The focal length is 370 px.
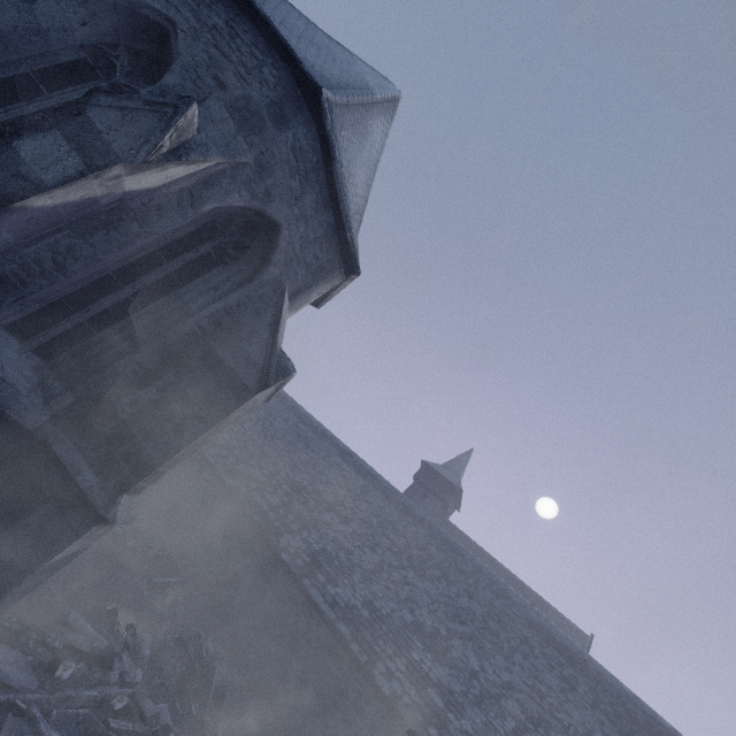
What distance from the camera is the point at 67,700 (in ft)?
16.4

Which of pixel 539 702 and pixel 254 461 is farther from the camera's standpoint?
pixel 254 461

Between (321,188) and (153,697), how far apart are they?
9162 mm

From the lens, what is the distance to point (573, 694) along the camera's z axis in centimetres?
1273

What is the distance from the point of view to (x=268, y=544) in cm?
1323

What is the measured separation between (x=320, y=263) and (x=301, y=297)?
27.0 inches

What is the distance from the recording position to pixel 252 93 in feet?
15.2

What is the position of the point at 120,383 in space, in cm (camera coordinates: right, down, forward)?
(-349, 22, 518)

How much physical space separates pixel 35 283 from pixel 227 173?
96.9 inches

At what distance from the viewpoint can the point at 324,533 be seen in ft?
49.0

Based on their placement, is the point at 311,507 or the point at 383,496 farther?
the point at 383,496

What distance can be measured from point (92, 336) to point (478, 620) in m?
15.8

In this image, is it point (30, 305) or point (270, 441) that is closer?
point (30, 305)

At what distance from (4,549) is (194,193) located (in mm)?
4724

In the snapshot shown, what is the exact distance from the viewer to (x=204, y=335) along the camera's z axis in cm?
571

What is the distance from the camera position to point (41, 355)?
4.68m

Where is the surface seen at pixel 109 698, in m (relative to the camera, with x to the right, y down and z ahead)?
(-3.81, 4.87, 5.43)

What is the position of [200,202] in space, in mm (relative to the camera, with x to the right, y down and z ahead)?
(-2103, -2074, 4625)

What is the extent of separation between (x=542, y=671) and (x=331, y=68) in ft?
60.9

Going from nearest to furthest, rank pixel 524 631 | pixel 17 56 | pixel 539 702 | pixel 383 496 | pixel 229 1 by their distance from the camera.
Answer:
pixel 17 56
pixel 229 1
pixel 539 702
pixel 524 631
pixel 383 496

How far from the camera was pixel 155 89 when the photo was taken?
4.18 meters

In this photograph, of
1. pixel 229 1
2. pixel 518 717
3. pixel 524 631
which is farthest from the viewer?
pixel 524 631

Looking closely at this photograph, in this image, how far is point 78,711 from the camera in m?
5.13
